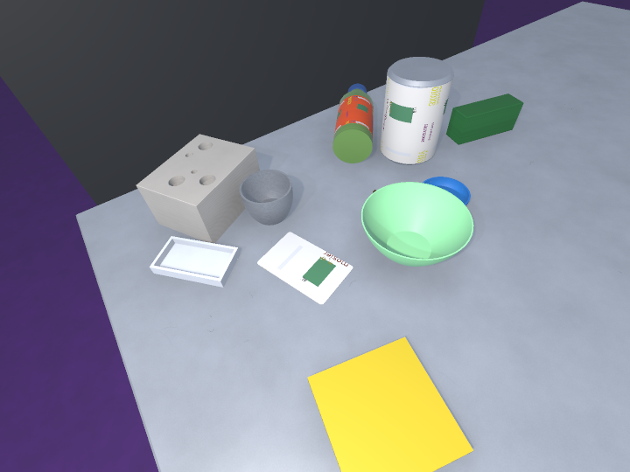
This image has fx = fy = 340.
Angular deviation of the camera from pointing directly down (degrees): 41°
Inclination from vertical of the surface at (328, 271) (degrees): 90°
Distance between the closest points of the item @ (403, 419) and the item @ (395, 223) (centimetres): 6 centimetres
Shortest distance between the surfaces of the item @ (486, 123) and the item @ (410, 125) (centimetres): 3 centimetres
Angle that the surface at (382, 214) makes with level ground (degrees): 56°
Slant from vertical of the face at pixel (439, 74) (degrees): 88°
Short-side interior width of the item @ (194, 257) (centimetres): 4 centimetres
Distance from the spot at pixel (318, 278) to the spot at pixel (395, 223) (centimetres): 11 centimetres
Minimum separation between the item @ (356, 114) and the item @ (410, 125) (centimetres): 1 centimetre
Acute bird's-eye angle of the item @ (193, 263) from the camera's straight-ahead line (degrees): 71°
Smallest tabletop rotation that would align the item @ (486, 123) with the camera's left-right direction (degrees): 20°
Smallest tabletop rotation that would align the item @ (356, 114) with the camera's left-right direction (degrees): 83°
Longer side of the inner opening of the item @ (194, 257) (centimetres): 7 centimetres
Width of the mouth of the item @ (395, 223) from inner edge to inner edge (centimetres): 10 centimetres
